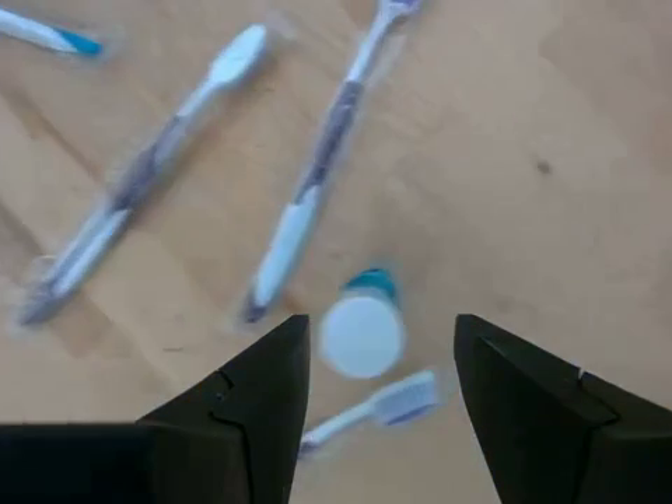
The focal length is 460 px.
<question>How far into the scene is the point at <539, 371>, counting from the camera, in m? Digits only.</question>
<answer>0.073</answer>
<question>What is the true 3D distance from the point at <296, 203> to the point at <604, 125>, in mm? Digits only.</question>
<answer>146</answer>
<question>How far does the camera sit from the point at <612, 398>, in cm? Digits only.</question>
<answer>6.4</answer>
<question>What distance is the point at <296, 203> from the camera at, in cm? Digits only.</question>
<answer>21.7</answer>
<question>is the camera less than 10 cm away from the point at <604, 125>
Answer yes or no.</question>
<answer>no</answer>
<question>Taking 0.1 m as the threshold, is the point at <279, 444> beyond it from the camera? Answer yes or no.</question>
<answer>no</answer>
